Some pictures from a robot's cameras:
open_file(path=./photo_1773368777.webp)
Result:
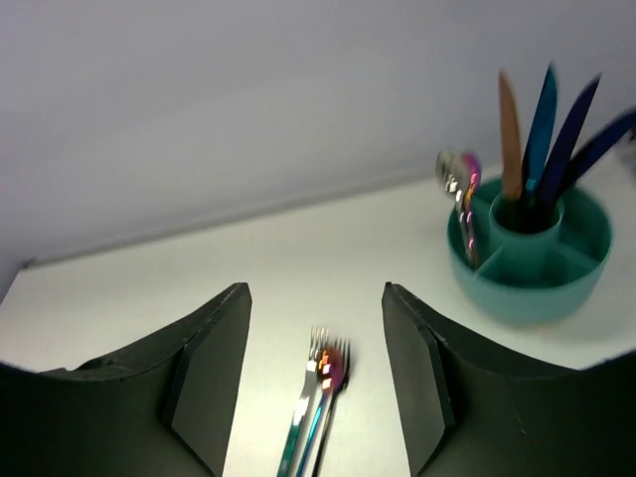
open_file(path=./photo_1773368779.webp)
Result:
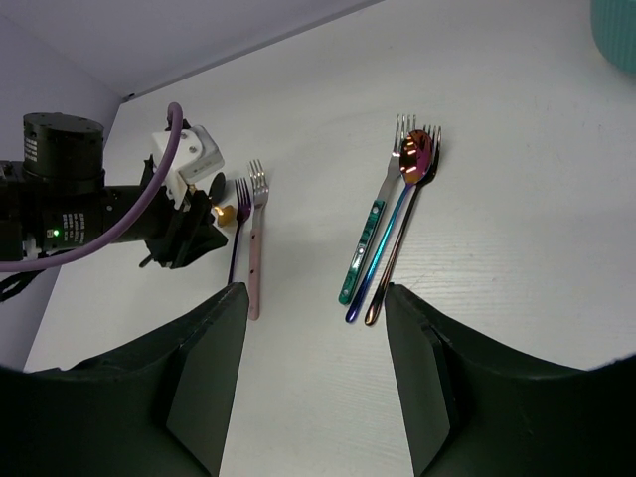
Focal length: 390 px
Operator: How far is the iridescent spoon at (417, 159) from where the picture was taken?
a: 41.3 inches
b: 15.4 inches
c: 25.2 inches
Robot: b
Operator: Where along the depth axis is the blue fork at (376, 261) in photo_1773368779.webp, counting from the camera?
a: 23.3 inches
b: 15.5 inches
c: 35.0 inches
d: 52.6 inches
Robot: b
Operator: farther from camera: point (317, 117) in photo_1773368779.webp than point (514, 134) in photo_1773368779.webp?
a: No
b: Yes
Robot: b
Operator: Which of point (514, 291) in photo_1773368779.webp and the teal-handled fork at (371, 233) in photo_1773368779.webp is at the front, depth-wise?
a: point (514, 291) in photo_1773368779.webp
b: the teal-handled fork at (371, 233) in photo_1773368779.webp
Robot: a
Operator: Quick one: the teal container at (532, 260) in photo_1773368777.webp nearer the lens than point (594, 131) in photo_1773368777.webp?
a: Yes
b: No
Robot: a
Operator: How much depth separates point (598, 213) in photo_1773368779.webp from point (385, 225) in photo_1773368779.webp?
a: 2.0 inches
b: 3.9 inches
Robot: b
